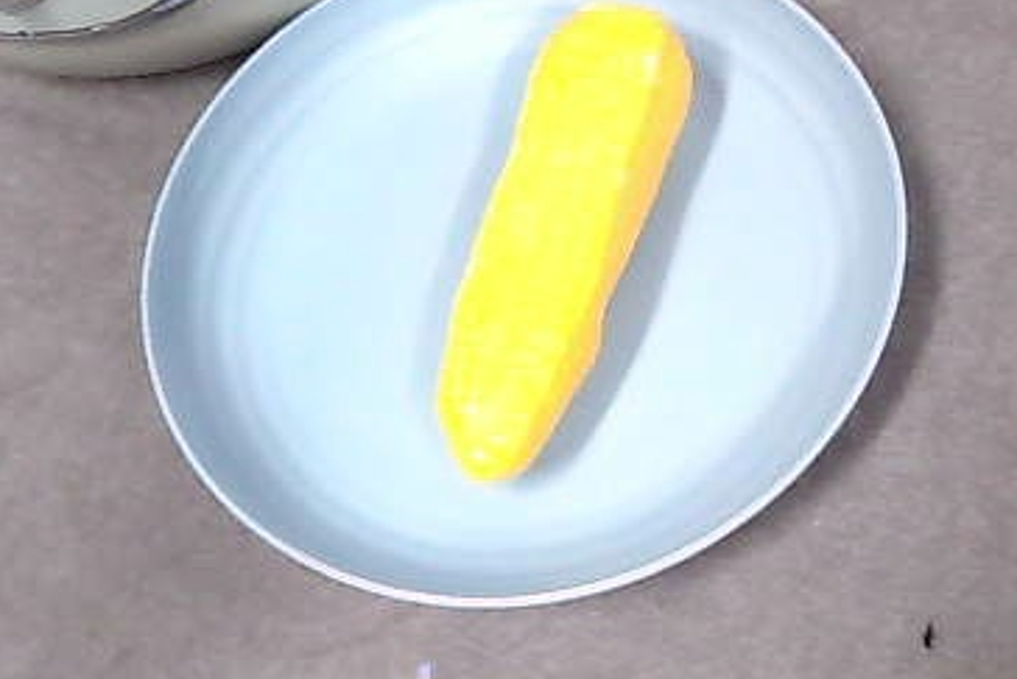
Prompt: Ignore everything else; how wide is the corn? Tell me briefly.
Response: Just about 3.8 cm.

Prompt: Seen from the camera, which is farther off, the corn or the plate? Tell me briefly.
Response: The plate, I'd say.

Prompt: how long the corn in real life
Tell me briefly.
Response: Somewhere around 13.1 cm.

